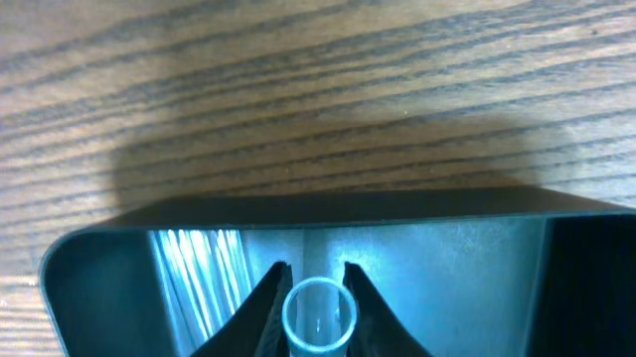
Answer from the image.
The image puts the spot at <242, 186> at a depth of 13.3 cm.
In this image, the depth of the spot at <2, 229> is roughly 14.3 cm.
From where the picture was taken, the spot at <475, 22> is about 11.3 cm away.
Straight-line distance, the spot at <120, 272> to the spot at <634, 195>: 20.4 cm.
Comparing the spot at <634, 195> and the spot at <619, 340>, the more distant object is the spot at <634, 195>.
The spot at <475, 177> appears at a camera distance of 12.8 cm.
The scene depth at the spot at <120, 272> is 12.2 cm.
